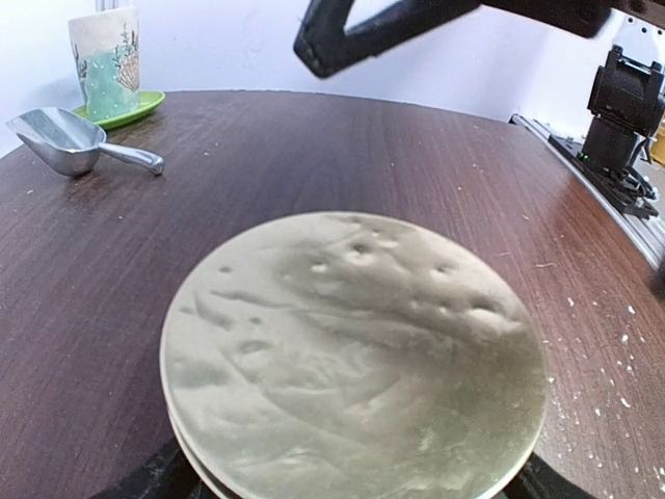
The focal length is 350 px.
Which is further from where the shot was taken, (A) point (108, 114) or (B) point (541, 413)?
(A) point (108, 114)

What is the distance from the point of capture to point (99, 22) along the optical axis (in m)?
0.263

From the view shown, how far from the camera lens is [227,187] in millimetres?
237

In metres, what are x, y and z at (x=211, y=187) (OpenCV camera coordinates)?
(-0.093, -0.052, 0.235)

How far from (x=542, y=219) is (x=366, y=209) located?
0.471 ft

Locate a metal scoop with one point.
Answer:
(62, 140)

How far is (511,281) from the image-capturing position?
183 millimetres

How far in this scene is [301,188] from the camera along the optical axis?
241mm

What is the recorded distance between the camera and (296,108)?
40.2cm

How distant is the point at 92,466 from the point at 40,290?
112 millimetres

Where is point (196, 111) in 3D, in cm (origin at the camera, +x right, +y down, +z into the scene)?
(-17.7, -18.2, 37.8)

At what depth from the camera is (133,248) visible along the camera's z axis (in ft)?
0.582

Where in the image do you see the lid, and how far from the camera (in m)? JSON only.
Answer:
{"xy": [353, 355], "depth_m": 0.062}

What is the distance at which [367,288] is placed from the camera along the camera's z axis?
0.076m

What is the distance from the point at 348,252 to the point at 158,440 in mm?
94

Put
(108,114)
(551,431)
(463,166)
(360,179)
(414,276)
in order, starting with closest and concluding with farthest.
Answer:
(414,276) < (551,431) < (360,179) < (463,166) < (108,114)

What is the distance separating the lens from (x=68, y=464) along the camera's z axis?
0.084 m

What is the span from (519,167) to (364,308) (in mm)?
327

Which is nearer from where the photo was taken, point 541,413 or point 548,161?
point 541,413
